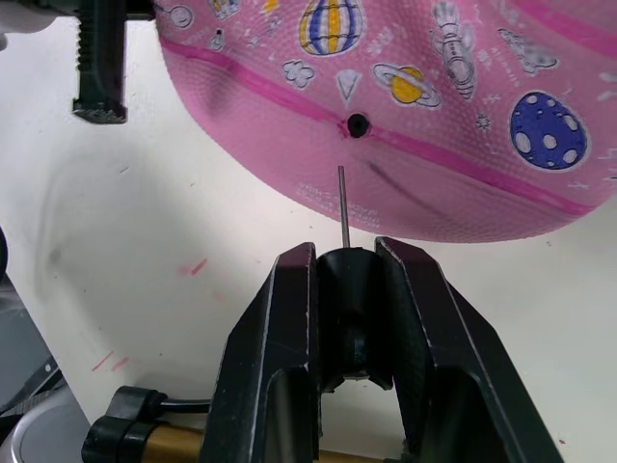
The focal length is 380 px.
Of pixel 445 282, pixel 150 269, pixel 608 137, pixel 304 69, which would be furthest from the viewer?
pixel 150 269

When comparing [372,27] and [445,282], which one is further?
[372,27]

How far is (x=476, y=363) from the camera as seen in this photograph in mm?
61

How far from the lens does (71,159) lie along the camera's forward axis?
303mm

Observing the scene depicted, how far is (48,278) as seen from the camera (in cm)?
29.4

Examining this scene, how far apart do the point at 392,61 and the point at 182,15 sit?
0.079 m

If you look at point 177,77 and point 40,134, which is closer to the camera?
point 177,77

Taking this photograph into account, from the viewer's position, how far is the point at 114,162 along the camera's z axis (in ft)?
0.945

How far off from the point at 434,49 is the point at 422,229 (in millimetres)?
59

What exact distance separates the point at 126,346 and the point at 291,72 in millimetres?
227

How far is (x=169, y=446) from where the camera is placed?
0.700 feet

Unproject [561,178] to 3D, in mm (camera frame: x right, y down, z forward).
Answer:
(73, -14, 108)

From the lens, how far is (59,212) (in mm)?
300

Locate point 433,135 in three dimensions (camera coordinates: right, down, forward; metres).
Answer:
(0.039, -0.028, 0.116)

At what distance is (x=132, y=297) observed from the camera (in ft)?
0.875

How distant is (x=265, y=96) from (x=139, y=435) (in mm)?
206

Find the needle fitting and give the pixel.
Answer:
[344, 274]

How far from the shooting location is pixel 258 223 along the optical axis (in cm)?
24.4
